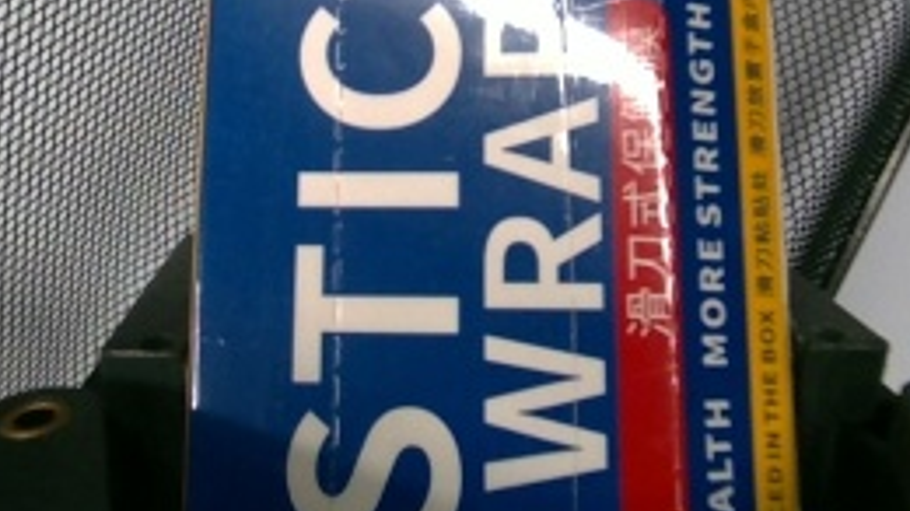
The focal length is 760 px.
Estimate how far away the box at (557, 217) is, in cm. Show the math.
Actual size ≈ 4.4 cm
Edge pixels: (201, 217), (778, 217)
Size in the image = 778 − 201 = 577 px
Depth = focal length × actual size ÷ size in the image = 760 × 4.4 ÷ 577 = 5.8 cm
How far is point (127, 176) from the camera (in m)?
0.267
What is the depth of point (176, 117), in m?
0.267
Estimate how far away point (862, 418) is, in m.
0.069
